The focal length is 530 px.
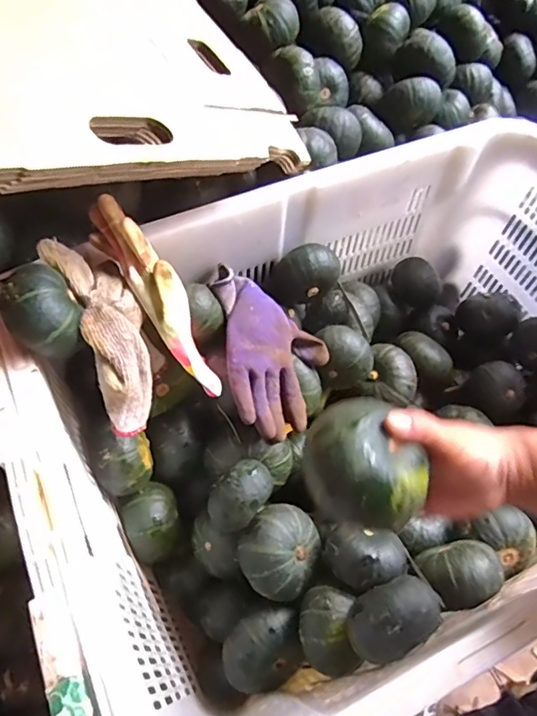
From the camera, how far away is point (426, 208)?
0.706 meters

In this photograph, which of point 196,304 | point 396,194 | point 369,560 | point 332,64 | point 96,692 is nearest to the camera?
point 96,692

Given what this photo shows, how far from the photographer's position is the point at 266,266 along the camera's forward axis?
664 millimetres

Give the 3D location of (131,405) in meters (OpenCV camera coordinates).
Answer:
(-0.126, 0.043, 0.486)

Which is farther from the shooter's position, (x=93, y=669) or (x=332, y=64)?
(x=332, y=64)

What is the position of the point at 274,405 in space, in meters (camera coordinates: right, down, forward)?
(0.006, 0.051, 0.575)

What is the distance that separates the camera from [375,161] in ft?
1.905

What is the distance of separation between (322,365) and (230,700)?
0.375 meters

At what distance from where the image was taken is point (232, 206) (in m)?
0.569

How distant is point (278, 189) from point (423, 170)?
18.7 centimetres

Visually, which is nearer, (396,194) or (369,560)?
(369,560)

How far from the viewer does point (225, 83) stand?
549 millimetres

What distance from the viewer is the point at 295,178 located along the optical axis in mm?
575

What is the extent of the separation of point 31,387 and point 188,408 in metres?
0.188

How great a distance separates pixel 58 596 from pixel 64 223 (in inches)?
13.09

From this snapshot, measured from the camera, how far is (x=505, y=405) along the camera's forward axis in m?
0.689

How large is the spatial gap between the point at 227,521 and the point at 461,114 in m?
0.726

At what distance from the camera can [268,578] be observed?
516mm

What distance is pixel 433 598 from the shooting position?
45.7 centimetres

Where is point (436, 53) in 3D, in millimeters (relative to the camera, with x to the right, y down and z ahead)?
(248, -451, 783)

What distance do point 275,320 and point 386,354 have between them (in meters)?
0.165

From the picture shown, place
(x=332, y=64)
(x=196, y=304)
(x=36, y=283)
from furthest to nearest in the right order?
(x=332, y=64) → (x=196, y=304) → (x=36, y=283)

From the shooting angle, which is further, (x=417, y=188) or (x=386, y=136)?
(x=386, y=136)
